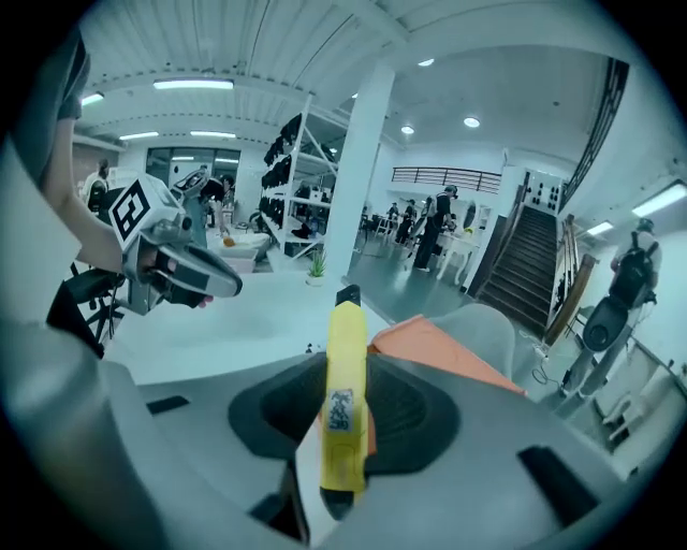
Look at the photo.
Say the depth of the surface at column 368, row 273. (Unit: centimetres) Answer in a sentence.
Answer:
The depth of the surface at column 368, row 273 is 239 centimeters.
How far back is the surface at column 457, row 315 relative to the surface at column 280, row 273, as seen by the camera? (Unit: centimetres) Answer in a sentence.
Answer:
Subtracting the depth of the surface at column 280, row 273 from that of the surface at column 457, row 315 gives 12 centimeters.
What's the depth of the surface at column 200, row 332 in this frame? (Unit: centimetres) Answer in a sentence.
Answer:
From the viewpoint of this photo, the surface at column 200, row 332 is 24 centimeters away.
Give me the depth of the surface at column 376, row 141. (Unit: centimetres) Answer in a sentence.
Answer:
The camera's distance to the surface at column 376, row 141 comes out to 131 centimeters.
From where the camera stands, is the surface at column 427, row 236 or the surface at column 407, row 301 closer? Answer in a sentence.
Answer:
Looking at the surface at column 427, row 236 and the surface at column 407, row 301, what sits nearer the lens is the surface at column 407, row 301.
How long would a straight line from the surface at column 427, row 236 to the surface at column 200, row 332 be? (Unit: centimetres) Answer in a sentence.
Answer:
The distance of the surface at column 427, row 236 from the surface at column 200, row 332 is about 331 centimeters.
